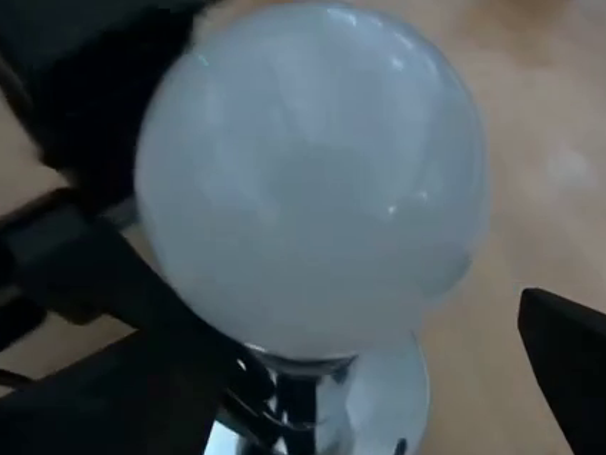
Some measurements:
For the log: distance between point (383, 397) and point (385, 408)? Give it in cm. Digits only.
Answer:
0.4
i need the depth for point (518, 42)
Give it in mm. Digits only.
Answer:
356
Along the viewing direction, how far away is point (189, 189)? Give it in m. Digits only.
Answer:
0.080
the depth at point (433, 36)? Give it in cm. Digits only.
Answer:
35.3
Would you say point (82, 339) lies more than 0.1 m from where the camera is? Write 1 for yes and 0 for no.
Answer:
1
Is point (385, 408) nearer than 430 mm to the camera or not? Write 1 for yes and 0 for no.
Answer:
1
